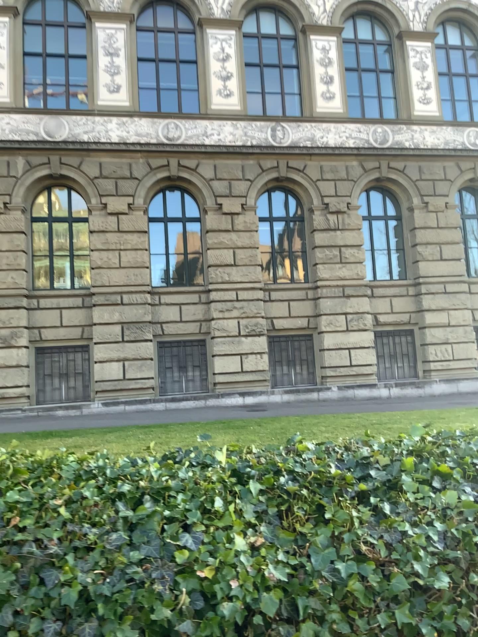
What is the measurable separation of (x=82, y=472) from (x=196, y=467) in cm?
40

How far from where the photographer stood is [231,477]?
186cm

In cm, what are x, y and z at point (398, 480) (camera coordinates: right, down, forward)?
(56, 59, 184)

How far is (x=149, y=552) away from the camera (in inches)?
56.9

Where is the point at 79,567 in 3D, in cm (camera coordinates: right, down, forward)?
(-42, 68, 141)

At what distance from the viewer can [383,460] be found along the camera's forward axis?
1980mm

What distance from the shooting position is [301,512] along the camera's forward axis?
65.7 inches

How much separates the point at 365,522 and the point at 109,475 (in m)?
0.85

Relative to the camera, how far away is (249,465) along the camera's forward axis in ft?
6.41

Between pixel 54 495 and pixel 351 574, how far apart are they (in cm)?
92

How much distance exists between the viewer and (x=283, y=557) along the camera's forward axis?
148 centimetres

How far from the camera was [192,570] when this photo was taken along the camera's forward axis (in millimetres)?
1427

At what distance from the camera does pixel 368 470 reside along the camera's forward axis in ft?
6.30

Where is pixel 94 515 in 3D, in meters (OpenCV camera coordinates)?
(-0.43, 0.60, 1.57)

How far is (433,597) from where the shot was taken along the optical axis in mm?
1458
